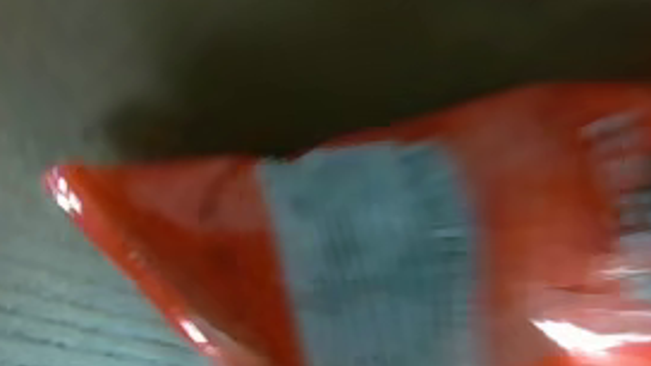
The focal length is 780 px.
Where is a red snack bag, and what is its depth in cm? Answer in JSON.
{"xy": [546, 300], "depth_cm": 13.0}
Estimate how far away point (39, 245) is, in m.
0.142
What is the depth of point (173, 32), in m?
0.142
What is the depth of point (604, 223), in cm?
12.9
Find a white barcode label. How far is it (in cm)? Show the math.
Pixel: (367, 202)
Edges: (292, 303), (475, 258)
Size in the image = sqrt((475 - 292)^2 + (303 - 258)^2) = 188 px
Physical size: about 3.1 cm
Depth = focal length * physical size / size in the image = 780 * 3.1 / 188 = 12.9 cm
